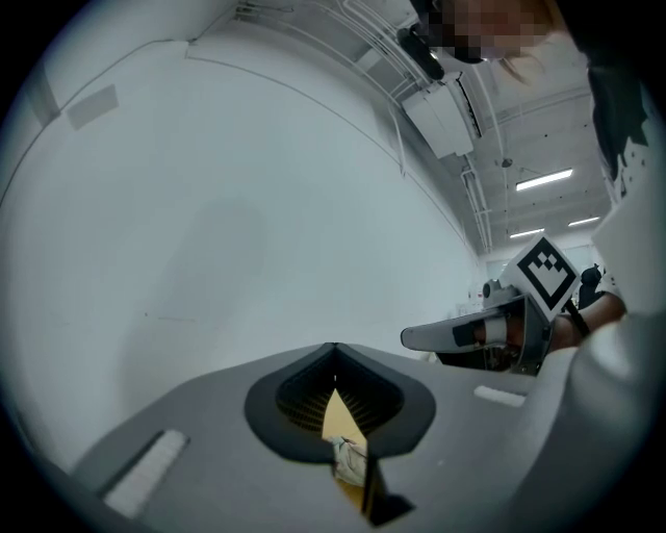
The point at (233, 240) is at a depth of 383 mm.
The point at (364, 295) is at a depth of 639 mm.
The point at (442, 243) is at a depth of 1428 mm.
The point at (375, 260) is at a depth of 706 mm.
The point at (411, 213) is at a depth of 1030 mm.
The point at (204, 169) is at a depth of 339 mm.
